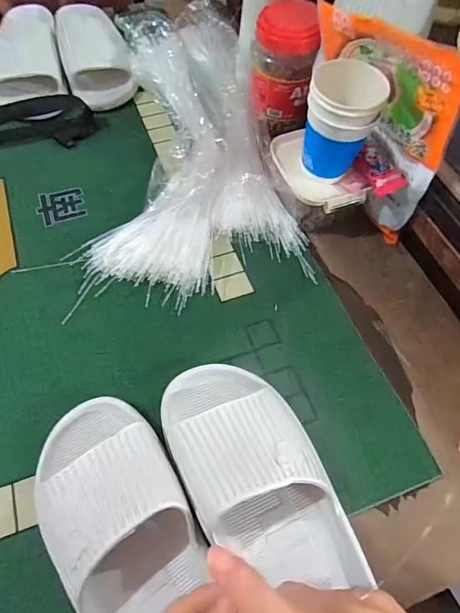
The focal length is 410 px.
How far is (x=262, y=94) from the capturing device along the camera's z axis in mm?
557

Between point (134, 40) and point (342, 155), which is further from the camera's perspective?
point (134, 40)

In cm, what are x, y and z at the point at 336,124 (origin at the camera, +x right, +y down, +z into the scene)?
(10.1, -17.2, 39.5)

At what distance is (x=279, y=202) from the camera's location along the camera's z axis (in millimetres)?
498

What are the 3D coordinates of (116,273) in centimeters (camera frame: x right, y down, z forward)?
(-12.1, -3.5, 43.8)

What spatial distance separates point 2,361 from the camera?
1.351ft

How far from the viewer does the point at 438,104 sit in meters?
0.358

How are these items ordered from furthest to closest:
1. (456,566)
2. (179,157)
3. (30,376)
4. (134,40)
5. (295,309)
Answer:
1. (134,40)
2. (179,157)
3. (295,309)
4. (30,376)
5. (456,566)

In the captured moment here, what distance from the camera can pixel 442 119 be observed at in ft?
1.190

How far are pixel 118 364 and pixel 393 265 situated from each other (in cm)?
33.9

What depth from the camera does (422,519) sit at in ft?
1.147

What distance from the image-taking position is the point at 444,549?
1.116ft

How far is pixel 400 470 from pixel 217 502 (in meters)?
0.183

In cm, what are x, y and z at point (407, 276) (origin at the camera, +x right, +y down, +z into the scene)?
(20.9, -3.5, 49.0)

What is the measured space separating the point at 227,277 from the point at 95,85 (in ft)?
1.311

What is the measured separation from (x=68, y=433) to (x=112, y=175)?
350 mm

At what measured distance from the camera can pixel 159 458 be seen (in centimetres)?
31.7

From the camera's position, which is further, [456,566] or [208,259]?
[208,259]

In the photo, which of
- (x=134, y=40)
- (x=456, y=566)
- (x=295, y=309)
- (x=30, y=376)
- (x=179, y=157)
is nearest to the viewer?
(x=456, y=566)

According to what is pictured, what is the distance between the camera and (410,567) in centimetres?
33.2

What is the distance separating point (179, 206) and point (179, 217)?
0.045 feet

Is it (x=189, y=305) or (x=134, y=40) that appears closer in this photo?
(x=189, y=305)

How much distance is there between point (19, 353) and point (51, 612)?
227 millimetres
